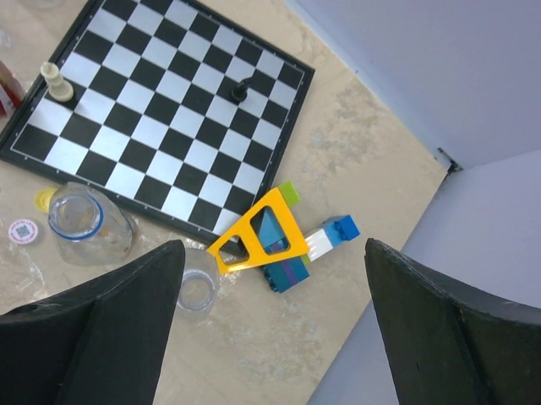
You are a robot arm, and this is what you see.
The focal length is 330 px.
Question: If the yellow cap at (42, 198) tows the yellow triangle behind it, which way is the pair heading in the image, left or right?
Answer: left

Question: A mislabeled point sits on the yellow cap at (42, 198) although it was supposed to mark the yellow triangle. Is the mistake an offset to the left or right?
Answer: left

